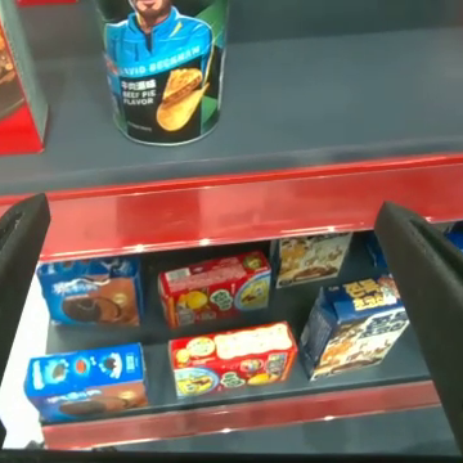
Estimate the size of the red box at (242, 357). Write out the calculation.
Actual span ≈ 14.0 cm
Opposite edges: (174, 369), (296, 349)
Apparent span = √((296 - 174)² + (369 - 349)²) = 124 px
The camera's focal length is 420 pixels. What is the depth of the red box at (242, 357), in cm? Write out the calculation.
Distance from the camera = focal length · actual span / apparent span = 420 · 14.0 / 124 = 47.4 cm
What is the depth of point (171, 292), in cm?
52.9
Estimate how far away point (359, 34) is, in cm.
31.8
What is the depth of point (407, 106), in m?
0.256
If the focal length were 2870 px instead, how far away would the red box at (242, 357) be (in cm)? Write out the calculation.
Distance from the camera = focal length · actual span / apparent span = 2870 · 14.0 / 124 = 324.0 cm
